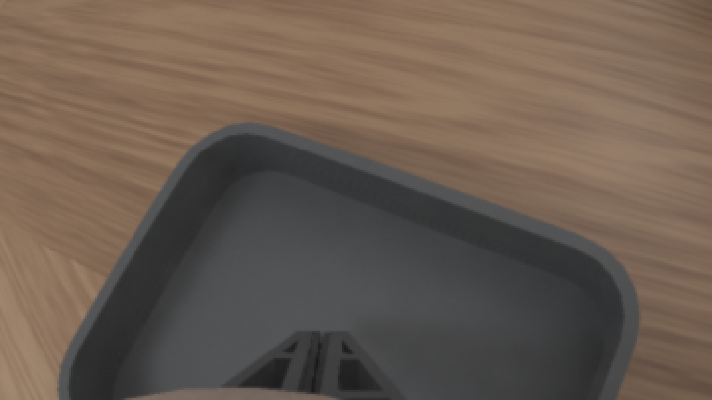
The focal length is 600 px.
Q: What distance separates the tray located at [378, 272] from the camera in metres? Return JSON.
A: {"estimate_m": 0.191}
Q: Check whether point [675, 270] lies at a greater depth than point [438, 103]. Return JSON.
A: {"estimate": false}
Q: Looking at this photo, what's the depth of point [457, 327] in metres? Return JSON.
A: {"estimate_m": 0.178}
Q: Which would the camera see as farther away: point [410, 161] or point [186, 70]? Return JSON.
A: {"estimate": "point [186, 70]"}
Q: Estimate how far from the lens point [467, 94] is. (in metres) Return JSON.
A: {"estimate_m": 0.219}
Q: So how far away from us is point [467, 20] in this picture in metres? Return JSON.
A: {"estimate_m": 0.235}
